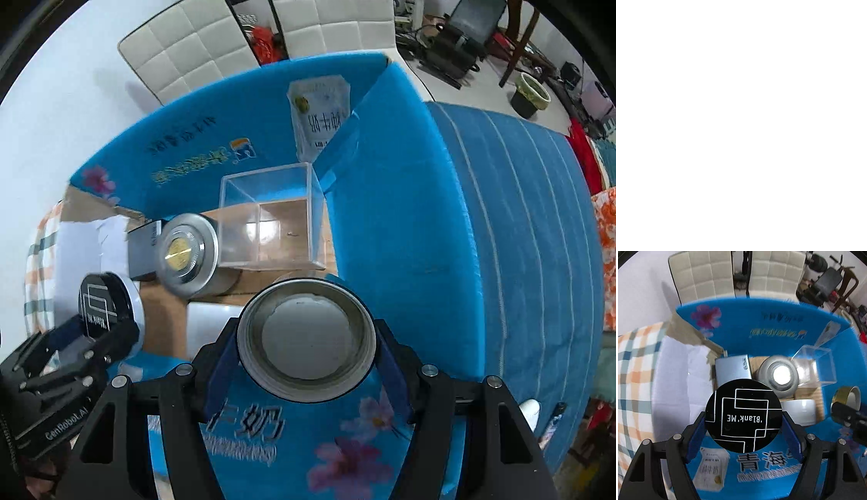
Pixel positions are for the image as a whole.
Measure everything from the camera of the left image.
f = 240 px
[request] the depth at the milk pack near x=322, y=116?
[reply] About 14.5 cm
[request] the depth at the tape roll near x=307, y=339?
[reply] About 10.3 cm
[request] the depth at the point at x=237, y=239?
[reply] About 18.3 cm
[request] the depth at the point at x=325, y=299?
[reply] About 10.7 cm
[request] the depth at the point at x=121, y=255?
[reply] About 21.6 cm
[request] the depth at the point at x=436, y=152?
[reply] About 8.9 cm
